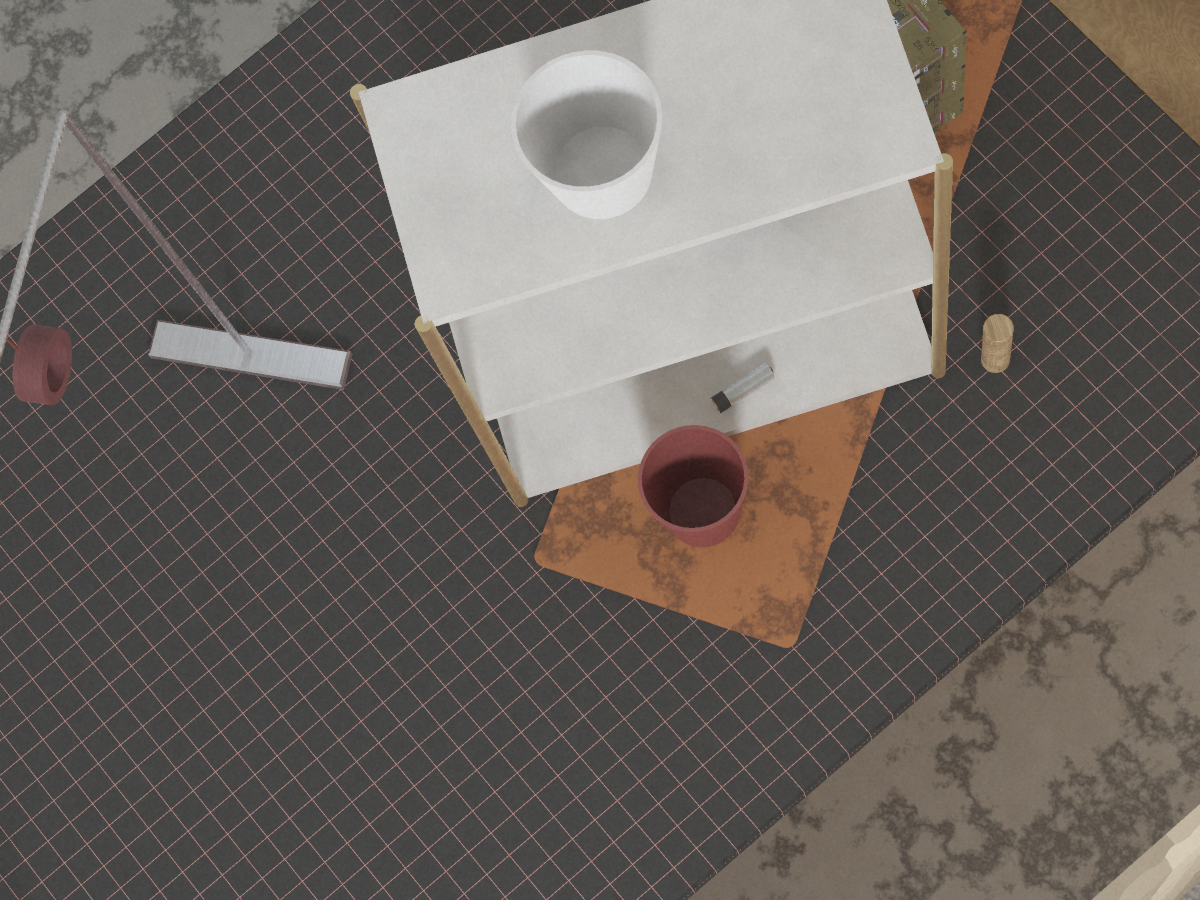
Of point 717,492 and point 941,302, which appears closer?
point 941,302

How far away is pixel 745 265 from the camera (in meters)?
1.81

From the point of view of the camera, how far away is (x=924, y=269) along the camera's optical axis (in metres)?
1.79

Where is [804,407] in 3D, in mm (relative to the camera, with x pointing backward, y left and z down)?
(-1990, -155, -32)

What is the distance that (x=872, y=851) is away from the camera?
257.6cm

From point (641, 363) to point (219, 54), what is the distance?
125.0 cm

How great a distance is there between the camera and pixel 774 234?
5.952 feet

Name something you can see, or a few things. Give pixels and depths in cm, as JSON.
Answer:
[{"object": "cylinder", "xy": [997, 343], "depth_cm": 192.6}]

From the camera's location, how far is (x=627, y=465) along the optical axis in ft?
6.56

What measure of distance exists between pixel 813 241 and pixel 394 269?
40.8 centimetres

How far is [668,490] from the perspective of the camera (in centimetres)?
197.5

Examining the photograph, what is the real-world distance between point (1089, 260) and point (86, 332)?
2.598 feet

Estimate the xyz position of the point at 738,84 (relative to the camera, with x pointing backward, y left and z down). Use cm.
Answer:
(-162.7, -8.6, -22.7)

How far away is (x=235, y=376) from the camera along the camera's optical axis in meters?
2.06

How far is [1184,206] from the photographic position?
201.4 cm

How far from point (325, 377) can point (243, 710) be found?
0.27m

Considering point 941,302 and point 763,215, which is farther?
point 941,302

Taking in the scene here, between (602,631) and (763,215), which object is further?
(602,631)
